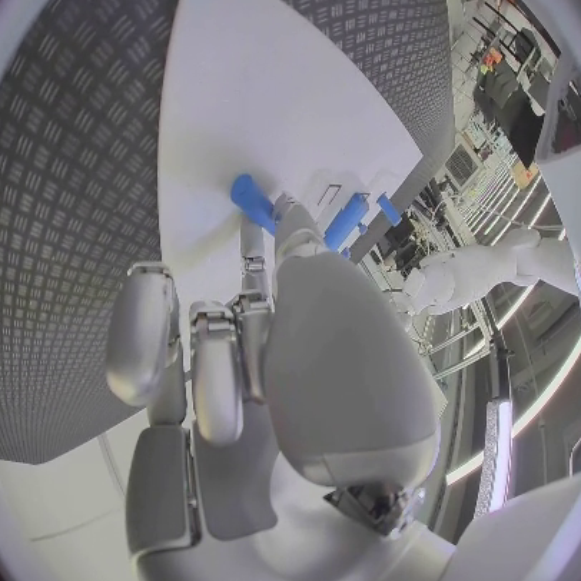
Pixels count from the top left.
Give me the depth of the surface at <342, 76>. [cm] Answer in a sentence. The depth of the surface at <342, 76> is 7.9 centimetres.
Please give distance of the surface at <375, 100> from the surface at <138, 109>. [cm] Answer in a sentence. In the real scene, the surface at <375, 100> and the surface at <138, 109> are separated by 14.5 centimetres, point to point.
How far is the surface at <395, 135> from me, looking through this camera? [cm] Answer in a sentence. In this image, the depth of the surface at <395, 135> is roughly 15.8 centimetres.
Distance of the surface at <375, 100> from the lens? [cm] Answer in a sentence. In this image, the depth of the surface at <375, 100> is roughly 10.6 centimetres.
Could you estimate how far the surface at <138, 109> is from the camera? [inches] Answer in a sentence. From the viewpoint of this photo, the surface at <138, 109> is 1.7 inches away.
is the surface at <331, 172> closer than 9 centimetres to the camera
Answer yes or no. no
